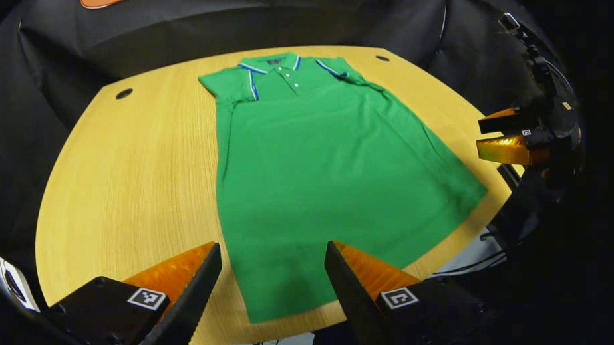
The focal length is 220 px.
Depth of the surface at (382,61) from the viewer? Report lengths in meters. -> About 0.565 m.
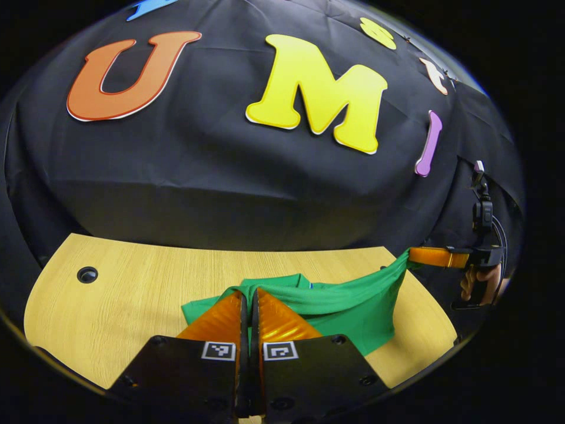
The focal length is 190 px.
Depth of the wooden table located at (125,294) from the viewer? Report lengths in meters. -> About 0.215 m.
